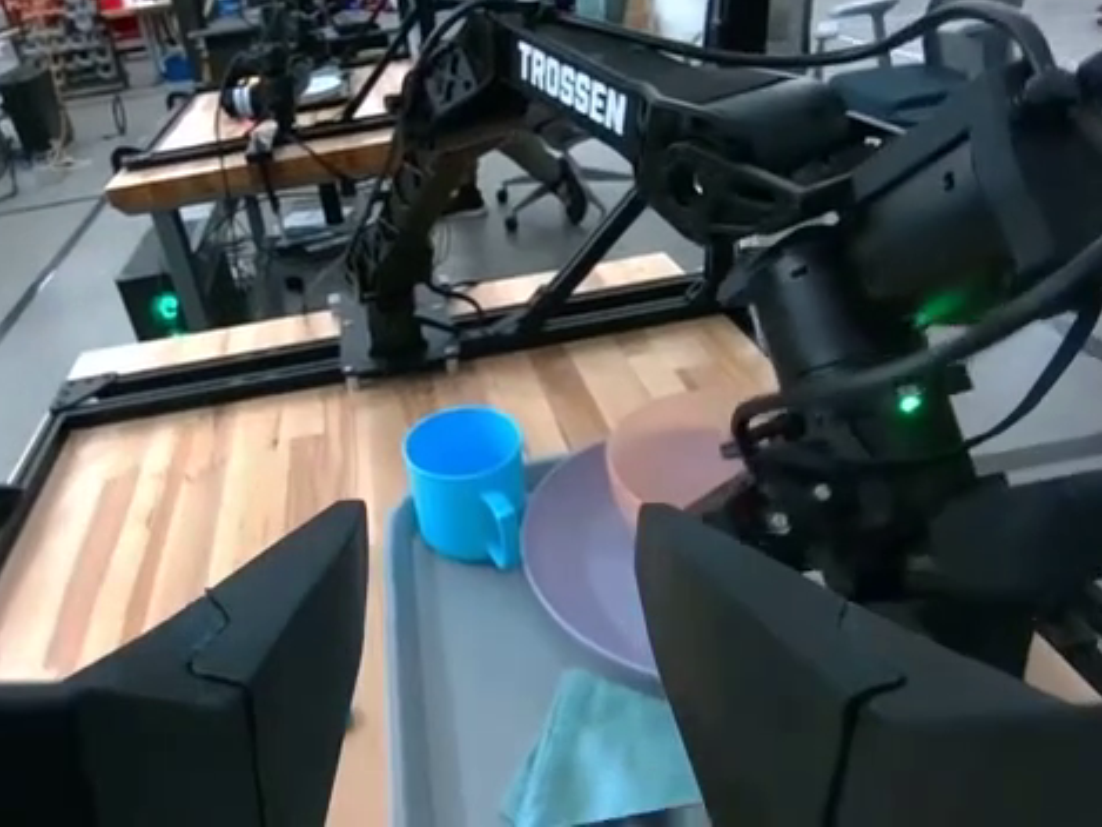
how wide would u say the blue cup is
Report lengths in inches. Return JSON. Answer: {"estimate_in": 3.2}
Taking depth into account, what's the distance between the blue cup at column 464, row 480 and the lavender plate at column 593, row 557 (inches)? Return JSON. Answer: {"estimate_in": 4.7}
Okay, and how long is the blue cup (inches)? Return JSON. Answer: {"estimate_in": 4.5}
